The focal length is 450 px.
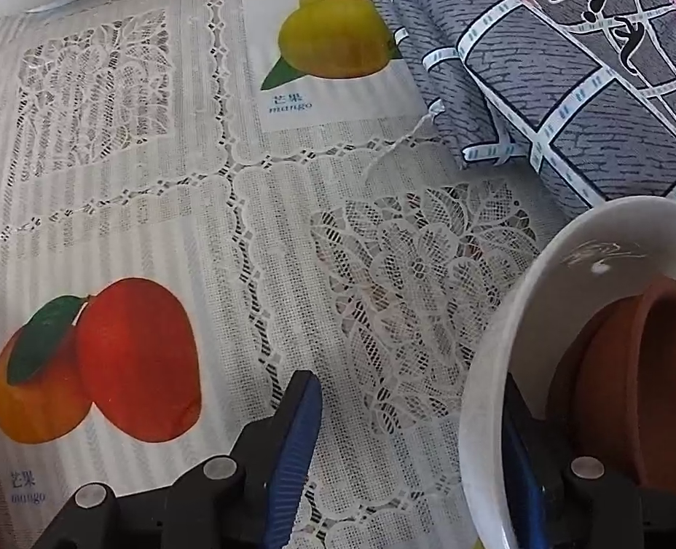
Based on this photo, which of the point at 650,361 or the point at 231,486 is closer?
the point at 231,486

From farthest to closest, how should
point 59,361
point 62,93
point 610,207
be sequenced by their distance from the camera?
point 62,93, point 59,361, point 610,207

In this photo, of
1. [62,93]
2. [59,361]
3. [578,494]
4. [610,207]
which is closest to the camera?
[578,494]

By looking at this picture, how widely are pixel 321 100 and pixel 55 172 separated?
11.2cm

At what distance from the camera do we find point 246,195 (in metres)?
0.152

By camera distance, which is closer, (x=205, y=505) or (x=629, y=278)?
(x=205, y=505)

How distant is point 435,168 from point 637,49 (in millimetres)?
134

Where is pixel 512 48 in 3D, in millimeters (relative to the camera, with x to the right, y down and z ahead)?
(55, -75, 125)

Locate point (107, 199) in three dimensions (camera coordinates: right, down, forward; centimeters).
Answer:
(-8.6, -2.7, 14.8)

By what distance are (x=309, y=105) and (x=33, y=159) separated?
119 mm

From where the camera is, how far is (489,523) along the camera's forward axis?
0.073 m

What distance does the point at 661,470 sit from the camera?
0.093 meters

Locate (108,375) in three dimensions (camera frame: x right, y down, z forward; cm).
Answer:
(-7.4, 3.2, 12.8)

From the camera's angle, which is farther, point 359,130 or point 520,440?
point 359,130

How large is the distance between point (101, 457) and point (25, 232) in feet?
0.287

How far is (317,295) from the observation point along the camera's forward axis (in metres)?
0.142

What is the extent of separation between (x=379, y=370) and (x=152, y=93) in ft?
0.465

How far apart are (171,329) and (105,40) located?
146 millimetres

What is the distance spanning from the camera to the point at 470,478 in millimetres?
81

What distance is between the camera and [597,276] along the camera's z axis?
11.0 centimetres

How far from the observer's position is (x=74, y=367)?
5.01 inches

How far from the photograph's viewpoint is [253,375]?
132mm

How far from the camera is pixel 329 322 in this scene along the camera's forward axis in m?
0.139
